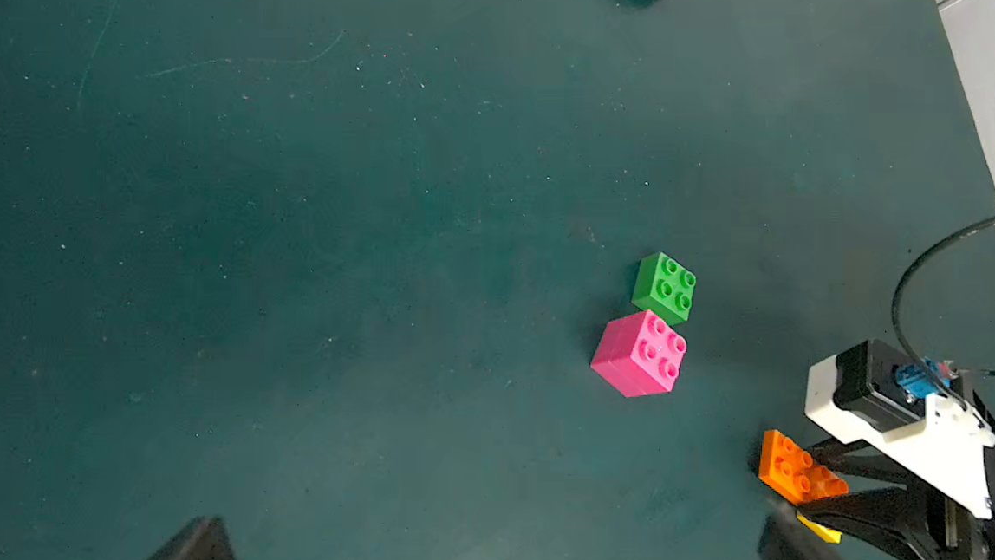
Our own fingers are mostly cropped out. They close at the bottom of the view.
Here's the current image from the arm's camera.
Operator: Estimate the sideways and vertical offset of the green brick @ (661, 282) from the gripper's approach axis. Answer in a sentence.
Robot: Move 9.9 cm right and 10.4 cm down.
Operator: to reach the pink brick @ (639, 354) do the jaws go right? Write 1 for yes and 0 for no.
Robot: 1
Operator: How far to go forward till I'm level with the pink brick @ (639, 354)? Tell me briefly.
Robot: 19.0 cm from the fingertips.
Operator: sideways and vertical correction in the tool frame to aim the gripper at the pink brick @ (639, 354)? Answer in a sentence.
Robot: You'd move 7.5 cm right and 11.3 cm down.
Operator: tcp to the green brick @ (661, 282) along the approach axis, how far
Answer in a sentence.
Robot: It's 24.6 cm.
